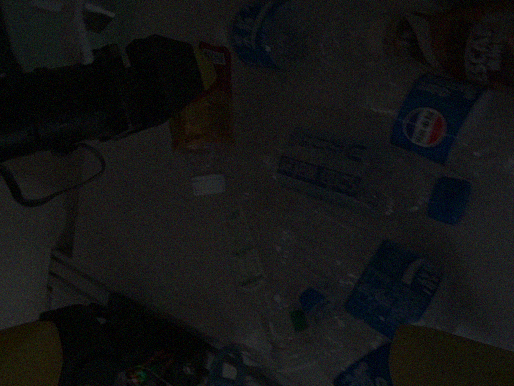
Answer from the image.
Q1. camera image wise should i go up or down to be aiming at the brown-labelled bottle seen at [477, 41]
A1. up

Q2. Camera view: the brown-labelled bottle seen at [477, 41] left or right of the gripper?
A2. right

